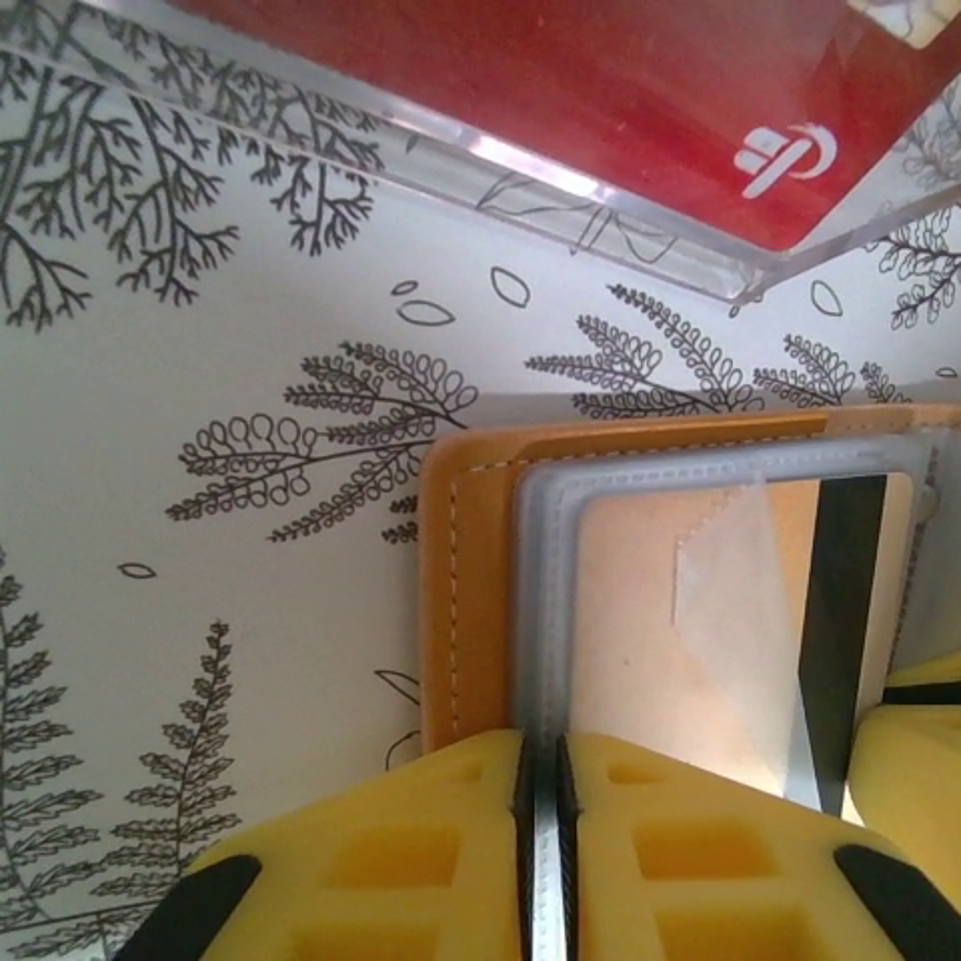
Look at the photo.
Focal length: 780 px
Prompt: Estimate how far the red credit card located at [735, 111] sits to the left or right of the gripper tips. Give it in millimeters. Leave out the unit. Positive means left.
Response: -18

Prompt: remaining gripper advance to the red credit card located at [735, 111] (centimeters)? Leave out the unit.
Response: 1.3

